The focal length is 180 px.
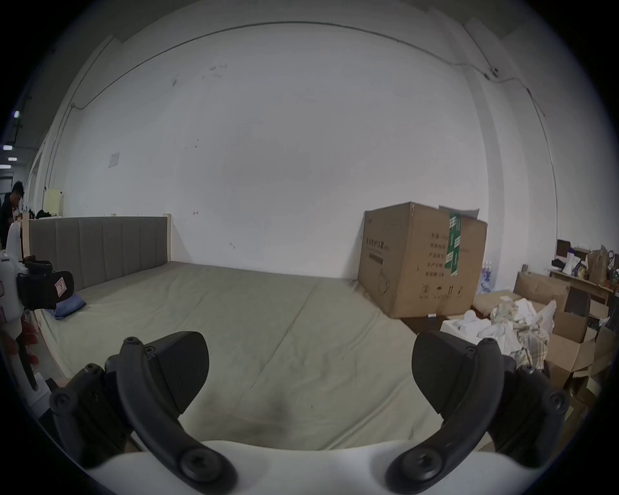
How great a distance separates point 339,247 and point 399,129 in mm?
1082

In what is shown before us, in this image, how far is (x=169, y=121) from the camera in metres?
1.076

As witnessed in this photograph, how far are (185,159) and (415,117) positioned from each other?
1.936 meters

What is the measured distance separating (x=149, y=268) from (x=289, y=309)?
107.5 centimetres

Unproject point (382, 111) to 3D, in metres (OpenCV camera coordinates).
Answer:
(0.588, -1.091, 1.131)

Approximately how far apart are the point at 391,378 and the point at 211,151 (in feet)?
5.398

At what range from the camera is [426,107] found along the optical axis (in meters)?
1.108

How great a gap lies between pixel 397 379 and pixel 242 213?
125.4cm

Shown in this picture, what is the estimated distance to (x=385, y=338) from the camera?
0.549m

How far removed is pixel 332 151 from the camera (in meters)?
1.180

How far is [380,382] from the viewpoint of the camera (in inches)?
13.78

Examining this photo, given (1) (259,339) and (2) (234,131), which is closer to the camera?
(1) (259,339)

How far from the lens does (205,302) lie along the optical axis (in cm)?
66.4

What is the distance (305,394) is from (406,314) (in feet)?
1.919

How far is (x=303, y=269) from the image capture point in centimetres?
128.3

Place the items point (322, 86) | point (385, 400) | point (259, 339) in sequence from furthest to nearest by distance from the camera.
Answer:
point (322, 86)
point (259, 339)
point (385, 400)

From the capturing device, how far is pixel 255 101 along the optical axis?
111.0 cm

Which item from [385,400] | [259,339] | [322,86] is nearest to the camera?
[385,400]

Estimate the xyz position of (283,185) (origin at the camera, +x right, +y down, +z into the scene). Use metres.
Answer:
(-0.178, -0.428, 1.208)

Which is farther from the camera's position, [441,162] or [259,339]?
[441,162]

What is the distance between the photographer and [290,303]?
79.5 centimetres

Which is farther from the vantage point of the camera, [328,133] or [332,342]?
[328,133]

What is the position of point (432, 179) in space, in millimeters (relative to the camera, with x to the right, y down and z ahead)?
(998, -553, 1212)
